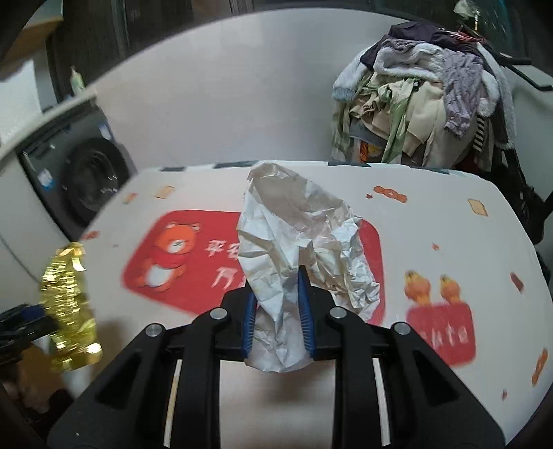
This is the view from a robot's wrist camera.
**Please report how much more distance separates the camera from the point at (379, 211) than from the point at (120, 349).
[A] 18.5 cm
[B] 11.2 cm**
B

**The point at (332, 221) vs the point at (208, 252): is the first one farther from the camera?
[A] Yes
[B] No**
B

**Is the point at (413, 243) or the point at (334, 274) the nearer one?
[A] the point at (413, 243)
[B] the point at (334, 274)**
B

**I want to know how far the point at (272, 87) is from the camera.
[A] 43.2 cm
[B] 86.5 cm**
B

